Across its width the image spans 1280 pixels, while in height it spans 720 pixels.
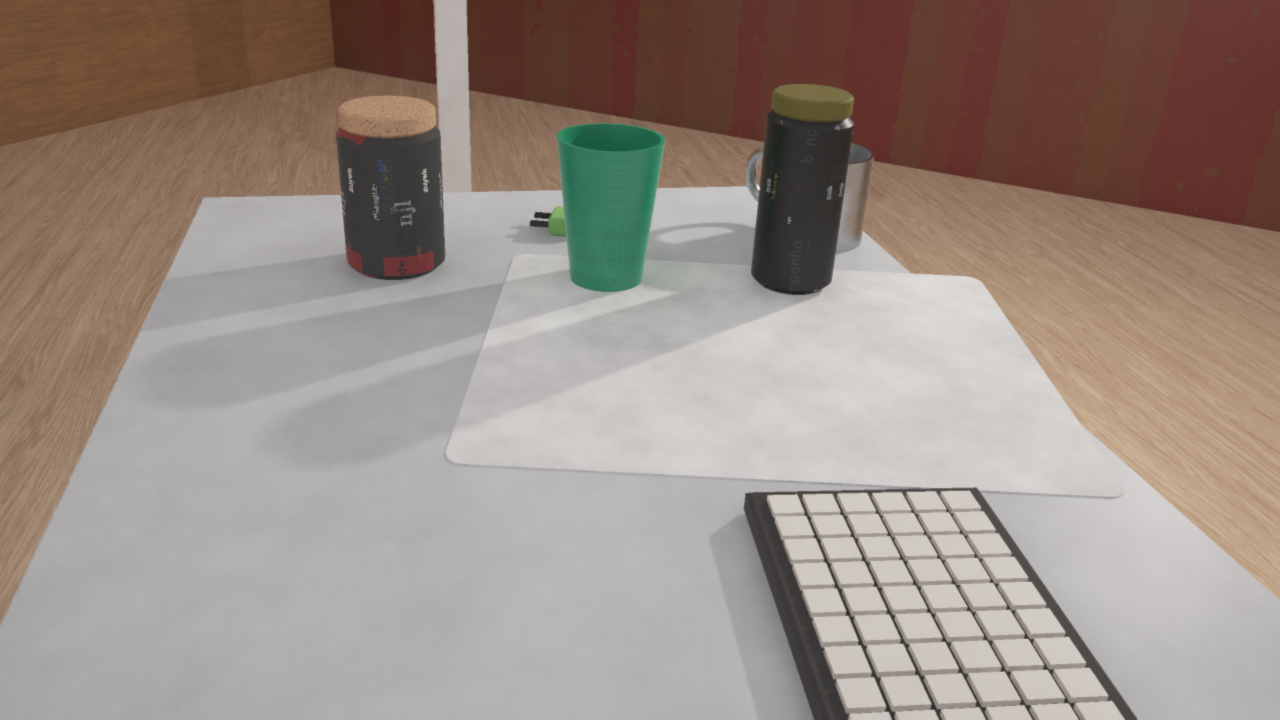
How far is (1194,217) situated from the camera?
334.5cm

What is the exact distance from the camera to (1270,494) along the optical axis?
6.277 ft

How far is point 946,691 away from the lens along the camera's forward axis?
43.0cm

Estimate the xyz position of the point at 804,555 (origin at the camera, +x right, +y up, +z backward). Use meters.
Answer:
(0.079, -0.094, -0.507)

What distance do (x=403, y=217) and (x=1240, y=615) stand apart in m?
0.599

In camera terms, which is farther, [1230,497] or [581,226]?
[1230,497]

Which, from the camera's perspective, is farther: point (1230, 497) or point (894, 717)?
point (1230, 497)

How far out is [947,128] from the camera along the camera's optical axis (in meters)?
3.588

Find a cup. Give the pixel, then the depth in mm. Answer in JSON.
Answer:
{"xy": [608, 201], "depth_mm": 778}

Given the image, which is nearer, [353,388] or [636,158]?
[353,388]

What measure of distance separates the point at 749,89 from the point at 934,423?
3366mm

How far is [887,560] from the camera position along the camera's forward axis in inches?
20.08

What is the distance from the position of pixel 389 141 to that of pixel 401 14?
3964 mm

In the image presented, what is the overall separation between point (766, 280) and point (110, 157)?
3.167 m

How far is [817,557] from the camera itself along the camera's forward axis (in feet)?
1.660

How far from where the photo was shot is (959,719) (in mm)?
417

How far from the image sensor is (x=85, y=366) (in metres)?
2.131

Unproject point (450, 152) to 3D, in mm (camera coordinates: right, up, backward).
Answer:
(-548, 600, -3030)
